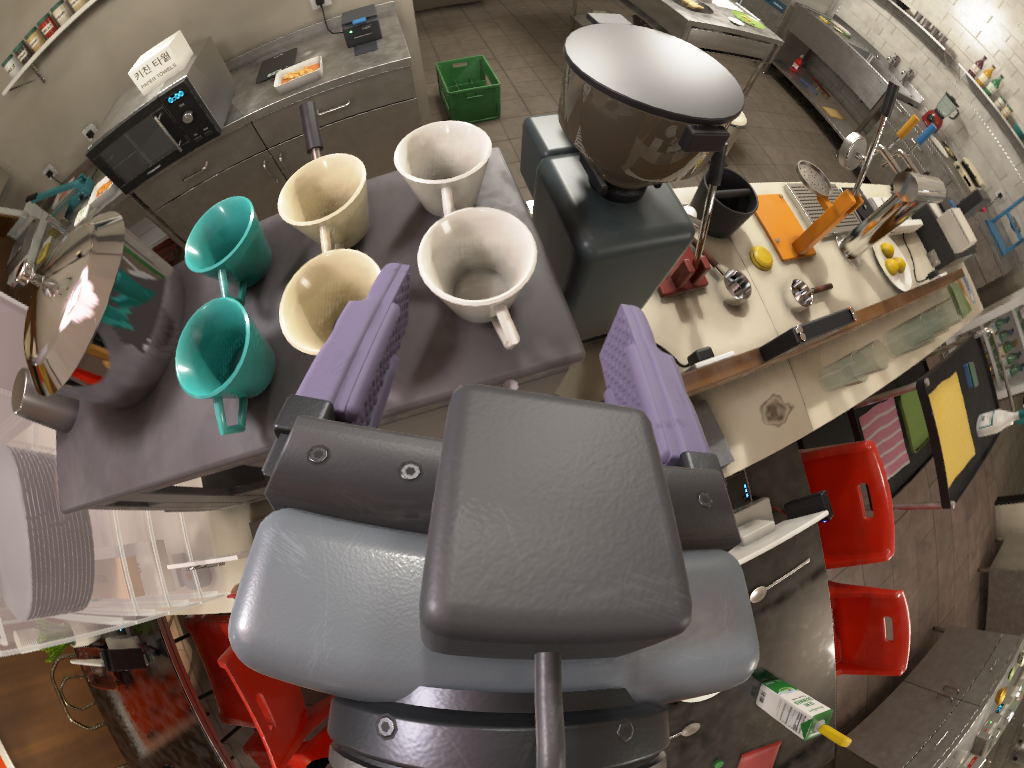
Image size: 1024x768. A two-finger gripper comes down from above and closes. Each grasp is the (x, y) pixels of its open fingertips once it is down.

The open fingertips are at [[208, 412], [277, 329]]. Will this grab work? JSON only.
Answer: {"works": true}

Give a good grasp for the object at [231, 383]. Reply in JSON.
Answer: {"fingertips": [[210, 409], [255, 307]]}

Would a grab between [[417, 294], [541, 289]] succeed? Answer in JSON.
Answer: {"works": true}

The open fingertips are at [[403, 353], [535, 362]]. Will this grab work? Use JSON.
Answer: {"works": false, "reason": "slips"}

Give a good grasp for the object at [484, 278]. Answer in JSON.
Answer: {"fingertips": [[425, 305], [538, 290]]}

